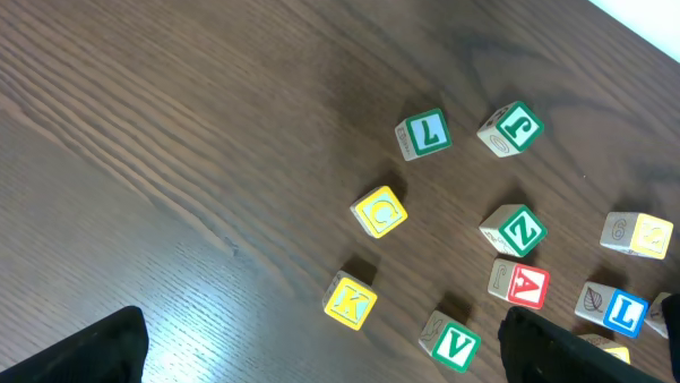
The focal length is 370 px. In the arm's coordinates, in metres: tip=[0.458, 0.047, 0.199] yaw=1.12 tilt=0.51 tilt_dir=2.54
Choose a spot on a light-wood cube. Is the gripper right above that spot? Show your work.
Light-wood cube: at (636, 232)
Spot straight below the gripper: (298, 253)
Gap right in the image ≈ 0.265 m
Gap up in the image ≈ 0.019 m
Image right, in the arm's axes = (cos(yaw), sin(yaw)) = (cos(1.12), sin(1.12)) = (0.436, 0.900)
Image up, in the arm's axes = (-sin(yaw), cos(yaw)) = (-0.900, 0.436)
Move = gap right × image right + gap up × image up = 0.265 × (0.436, 0.900) + 0.019 × (-0.900, 0.436) = (0.098, 0.247) m
Goal = tip + move = (0.458, 0.047) + (0.098, 0.247) = (0.556, 0.294) m
Length of the move = √(0.098² + 0.247²) = 0.266 m
Lined up (within 0.02 m)? 0.266 ≥ 0.02, so no
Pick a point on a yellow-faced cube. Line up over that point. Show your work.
Yellow-faced cube: at (379, 211)
Spot straight below the gripper: (298, 253)
Gap right in the image ≈ 0.059 m
Gap up in the image ≈ 0.034 m
Image right, in the arm's axes = (cos(yaw), sin(yaw)) = (cos(1.12), sin(1.12)) = (0.436, 0.900)
Image up, in the arm's axes = (-sin(yaw), cos(yaw)) = (-0.900, 0.436)
Move = gap right × image right + gap up × image up = 0.059 × (0.436, 0.900) + 0.034 × (-0.900, 0.436) = (-0.005, 0.068) m
Goal = tip + move = (0.458, 0.047) + (-0.005, 0.068) = (0.453, 0.115) m
Length of the move = √((-0.005)² + 0.068²) = 0.068 m
Lined up to begin with (within 0.02 m)? 0.068 ≥ 0.02, so no
